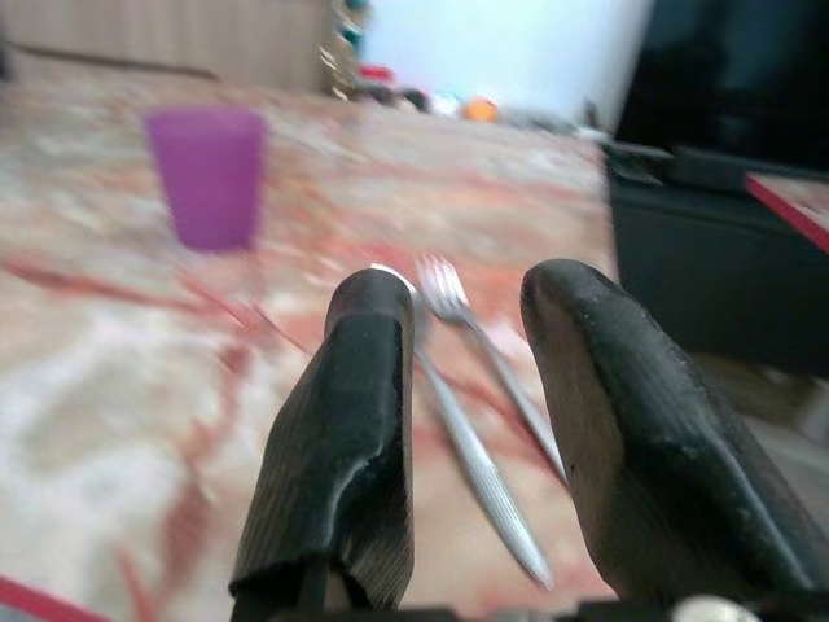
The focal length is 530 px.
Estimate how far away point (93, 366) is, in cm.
23.2
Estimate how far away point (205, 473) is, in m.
0.19
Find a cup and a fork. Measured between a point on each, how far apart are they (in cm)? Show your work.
Cup: at (205, 174), depth ≈ 31.0 cm
Fork: at (450, 281), depth ≈ 33.8 cm
Difference across the image ≈ 16.0 cm
Depth difference = 33.8 - 31.0 = 2.8 cm
Distance = sqrt(difference across the image^2 + depth difference^2) = sqrt(16.0^2 + 2.8^2) = 16.2 cm
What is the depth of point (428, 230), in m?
0.43
